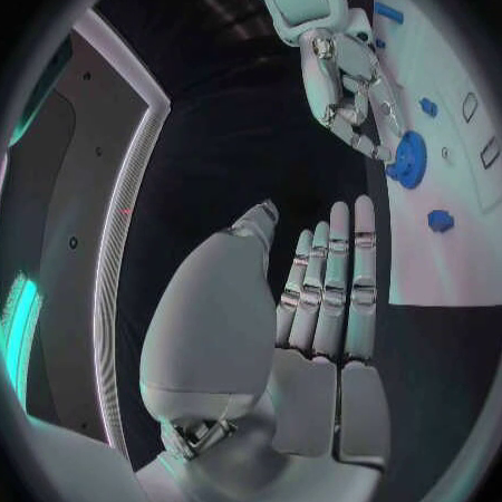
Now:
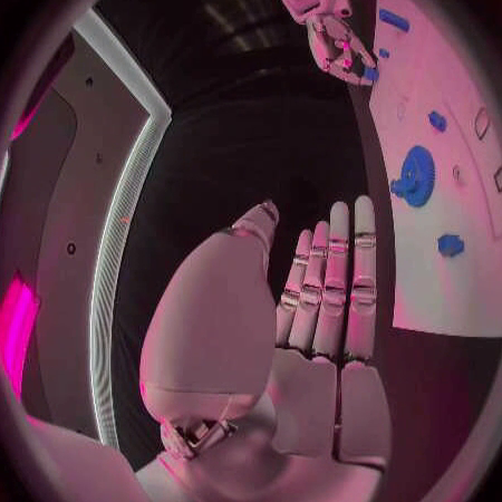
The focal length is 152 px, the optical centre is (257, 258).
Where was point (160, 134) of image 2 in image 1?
[159, 124]
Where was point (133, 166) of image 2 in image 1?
[133, 157]
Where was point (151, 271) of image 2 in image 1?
[152, 260]
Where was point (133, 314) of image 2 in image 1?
[135, 303]
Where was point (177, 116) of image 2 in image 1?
[177, 106]
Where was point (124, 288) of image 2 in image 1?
[125, 278]
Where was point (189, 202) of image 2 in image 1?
[189, 191]
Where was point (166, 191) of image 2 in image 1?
[167, 181]
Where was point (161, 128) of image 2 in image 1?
[160, 118]
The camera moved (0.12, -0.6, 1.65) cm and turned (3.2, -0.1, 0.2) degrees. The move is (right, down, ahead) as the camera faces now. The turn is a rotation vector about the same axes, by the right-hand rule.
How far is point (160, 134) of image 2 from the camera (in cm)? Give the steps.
In image 1: (159, 124)
Lens distortion: too large to triangulate
Depth ≈ 108.6 cm
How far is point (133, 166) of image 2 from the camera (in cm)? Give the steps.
In image 1: (133, 157)
Lens distortion: too large to triangulate
Depth ≈ 92.5 cm
